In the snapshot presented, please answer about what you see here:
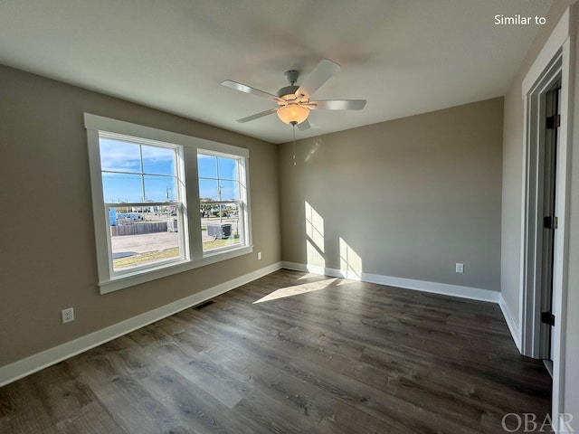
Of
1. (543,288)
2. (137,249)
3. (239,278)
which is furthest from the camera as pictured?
(239,278)

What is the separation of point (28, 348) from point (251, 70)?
3.01 m

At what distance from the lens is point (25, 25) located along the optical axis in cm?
152

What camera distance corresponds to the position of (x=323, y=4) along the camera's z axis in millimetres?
1435

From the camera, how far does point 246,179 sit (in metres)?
4.16

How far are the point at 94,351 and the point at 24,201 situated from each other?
4.86ft

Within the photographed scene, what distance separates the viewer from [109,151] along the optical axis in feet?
8.58

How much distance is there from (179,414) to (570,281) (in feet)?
7.74

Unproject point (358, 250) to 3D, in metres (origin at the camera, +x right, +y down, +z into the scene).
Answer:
(1.15, 0.55, 4.07)

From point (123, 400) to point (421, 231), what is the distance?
146 inches

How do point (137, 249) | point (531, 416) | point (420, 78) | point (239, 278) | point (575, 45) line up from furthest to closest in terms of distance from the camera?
point (239, 278) → point (137, 249) → point (420, 78) → point (531, 416) → point (575, 45)

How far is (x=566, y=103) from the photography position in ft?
4.04

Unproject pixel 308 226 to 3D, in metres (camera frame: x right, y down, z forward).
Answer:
(0.36, 0.18, 4.60)

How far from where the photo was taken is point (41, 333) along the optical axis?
6.93 feet

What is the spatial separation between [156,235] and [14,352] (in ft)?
4.90

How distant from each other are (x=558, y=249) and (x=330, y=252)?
3.18 metres

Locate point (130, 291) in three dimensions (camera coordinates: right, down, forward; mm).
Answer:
(-1756, 826, 2715)

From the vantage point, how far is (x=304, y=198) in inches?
181

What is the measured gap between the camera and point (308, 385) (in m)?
1.81

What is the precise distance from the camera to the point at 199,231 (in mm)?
3434

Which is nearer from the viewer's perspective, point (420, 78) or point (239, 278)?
point (420, 78)

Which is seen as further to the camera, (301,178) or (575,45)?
(301,178)

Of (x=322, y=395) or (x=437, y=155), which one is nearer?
(x=322, y=395)
